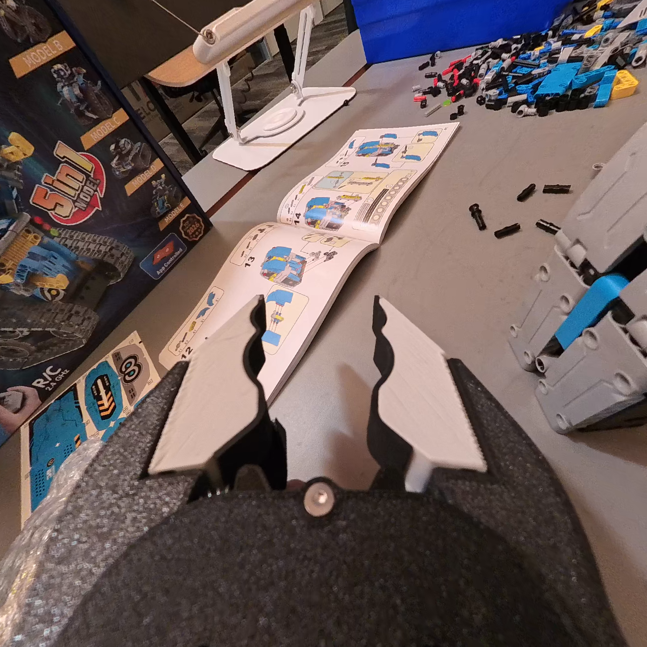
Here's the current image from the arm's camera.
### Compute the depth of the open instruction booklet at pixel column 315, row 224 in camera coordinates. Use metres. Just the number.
0.270

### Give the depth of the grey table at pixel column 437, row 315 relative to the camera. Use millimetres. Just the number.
184

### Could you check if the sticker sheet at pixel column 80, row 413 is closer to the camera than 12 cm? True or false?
False

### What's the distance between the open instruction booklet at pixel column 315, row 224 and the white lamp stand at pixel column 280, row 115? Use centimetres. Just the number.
30.5

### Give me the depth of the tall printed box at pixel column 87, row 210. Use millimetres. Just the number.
237

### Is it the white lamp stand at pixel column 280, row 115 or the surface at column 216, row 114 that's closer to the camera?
white lamp stand at pixel column 280, row 115

